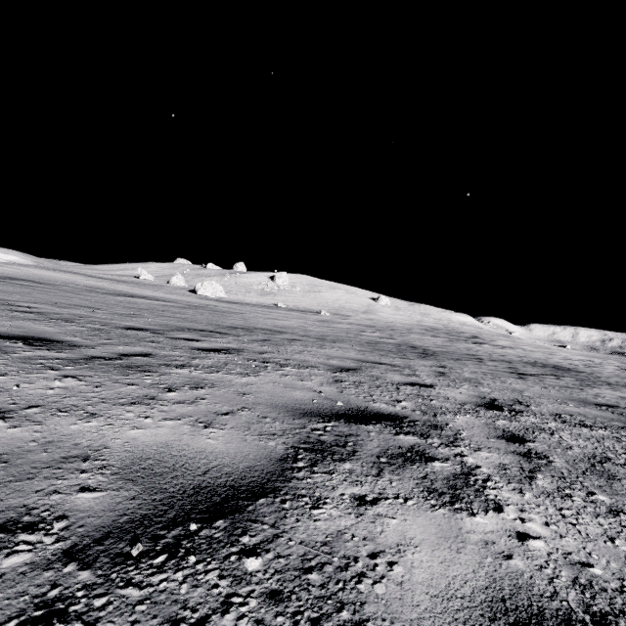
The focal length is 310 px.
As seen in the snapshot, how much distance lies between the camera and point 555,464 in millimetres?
2312

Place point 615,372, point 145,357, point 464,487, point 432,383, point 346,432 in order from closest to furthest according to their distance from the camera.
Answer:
point 464,487, point 346,432, point 145,357, point 432,383, point 615,372

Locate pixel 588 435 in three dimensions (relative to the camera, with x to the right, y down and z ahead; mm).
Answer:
(2909, 1297, 3307)

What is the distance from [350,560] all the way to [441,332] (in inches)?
1753

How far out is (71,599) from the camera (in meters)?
0.81

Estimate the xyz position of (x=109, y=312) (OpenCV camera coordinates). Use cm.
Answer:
(-546, -1, 838)

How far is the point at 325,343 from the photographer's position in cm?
951

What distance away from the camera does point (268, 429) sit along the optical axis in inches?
84.0

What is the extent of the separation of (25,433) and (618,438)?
5.14 meters

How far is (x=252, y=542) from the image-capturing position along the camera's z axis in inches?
43.4

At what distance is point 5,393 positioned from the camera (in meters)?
2.06

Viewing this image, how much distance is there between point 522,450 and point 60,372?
3.90 metres

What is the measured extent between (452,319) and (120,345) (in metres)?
79.1

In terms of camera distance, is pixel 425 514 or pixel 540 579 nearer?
pixel 540 579

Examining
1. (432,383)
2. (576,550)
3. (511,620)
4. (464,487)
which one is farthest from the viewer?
(432,383)

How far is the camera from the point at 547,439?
9.60 feet

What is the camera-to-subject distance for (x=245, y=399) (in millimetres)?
2723

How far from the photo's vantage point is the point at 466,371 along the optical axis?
796 centimetres

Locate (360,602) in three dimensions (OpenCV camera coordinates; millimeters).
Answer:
(141, 859, 931)

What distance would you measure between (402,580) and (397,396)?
285 centimetres

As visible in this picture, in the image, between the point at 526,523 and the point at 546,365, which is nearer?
the point at 526,523

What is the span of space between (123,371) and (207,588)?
2.62m

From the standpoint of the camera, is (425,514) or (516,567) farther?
(425,514)
